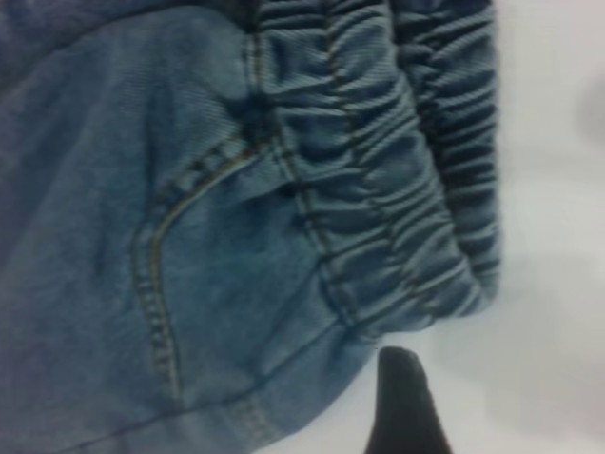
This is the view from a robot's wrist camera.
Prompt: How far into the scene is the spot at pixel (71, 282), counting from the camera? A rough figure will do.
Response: The camera is 210 mm from the spot at pixel (71, 282).

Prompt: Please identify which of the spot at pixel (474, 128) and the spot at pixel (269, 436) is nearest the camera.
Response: The spot at pixel (474, 128), I think.

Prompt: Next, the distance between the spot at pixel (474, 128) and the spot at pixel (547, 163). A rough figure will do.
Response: The distance is about 24 mm.

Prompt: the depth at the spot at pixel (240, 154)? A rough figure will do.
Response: Maybe 173 mm.

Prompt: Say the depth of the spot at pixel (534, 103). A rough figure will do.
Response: 167 mm from the camera.

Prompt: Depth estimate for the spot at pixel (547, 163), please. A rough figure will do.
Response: Maybe 168 mm.

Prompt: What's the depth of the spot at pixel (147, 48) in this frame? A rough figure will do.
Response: I'd estimate 178 mm.

